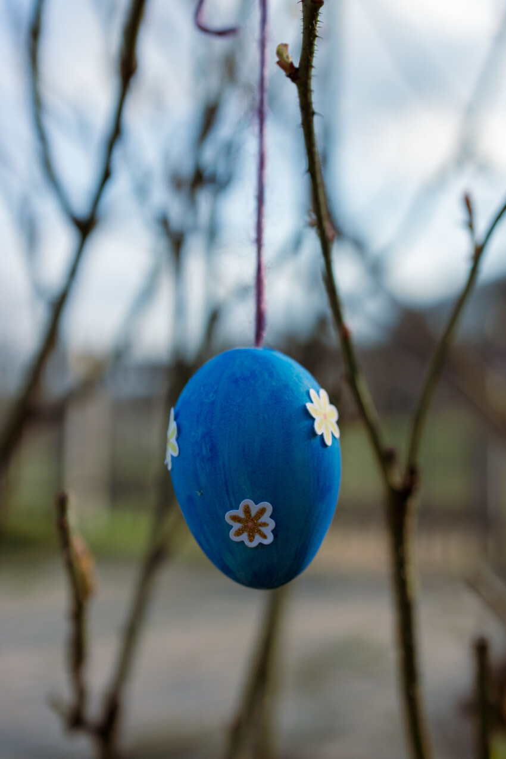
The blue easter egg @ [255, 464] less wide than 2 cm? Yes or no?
No
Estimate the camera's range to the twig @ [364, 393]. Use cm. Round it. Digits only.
28
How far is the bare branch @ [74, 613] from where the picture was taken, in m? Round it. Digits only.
0.31
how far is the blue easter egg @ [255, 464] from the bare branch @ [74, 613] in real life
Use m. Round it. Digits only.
0.09
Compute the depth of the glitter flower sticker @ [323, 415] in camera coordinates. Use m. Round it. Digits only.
0.27
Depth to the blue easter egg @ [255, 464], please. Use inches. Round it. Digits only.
10
